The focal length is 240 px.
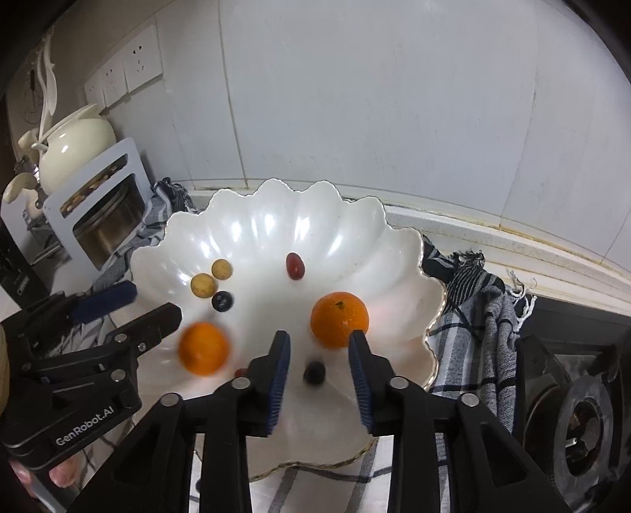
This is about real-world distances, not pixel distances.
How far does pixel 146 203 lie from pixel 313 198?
0.28 metres

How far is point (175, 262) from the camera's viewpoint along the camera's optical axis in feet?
0.75

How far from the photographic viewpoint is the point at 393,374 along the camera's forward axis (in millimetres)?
82

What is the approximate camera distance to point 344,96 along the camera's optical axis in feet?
0.64

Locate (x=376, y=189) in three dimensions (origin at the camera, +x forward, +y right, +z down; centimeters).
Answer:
(26.7, 6.6, -9.6)

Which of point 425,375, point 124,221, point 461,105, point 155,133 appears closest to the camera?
point 425,375

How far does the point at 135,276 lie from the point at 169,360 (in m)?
0.09

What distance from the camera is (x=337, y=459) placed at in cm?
9.1

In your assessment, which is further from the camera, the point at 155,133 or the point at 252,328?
the point at 155,133

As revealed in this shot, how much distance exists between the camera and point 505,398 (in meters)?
0.12

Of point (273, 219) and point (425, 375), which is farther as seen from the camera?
point (273, 219)

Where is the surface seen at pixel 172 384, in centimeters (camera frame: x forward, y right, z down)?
(15.8, -12.1, 9.3)

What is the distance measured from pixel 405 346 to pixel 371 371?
0.09 meters

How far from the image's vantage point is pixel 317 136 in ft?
0.78

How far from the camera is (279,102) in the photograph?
215 mm

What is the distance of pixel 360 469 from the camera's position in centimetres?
12.9

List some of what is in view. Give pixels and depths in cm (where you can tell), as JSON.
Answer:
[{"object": "cream teapot", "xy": [75, 146]}, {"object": "white scalloped bowl", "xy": [252, 233], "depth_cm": 26.9}, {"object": "red grape", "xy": [295, 265], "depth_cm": 24.3}, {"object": "gas hob", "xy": [584, 414]}, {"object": "blurred blueberry", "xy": [314, 373], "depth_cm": 17.3}, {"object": "jar", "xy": [103, 213]}]

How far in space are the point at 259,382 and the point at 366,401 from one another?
38 millimetres
